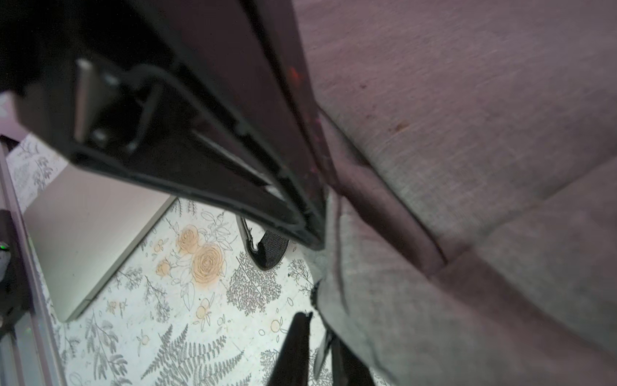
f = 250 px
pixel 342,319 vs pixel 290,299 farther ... Pixel 290,299
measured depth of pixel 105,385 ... 0.256 metres
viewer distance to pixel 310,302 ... 0.220 metres
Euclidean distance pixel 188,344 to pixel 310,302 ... 0.126 metres
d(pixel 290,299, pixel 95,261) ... 0.248 metres
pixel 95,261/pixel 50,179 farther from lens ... Pixel 50,179
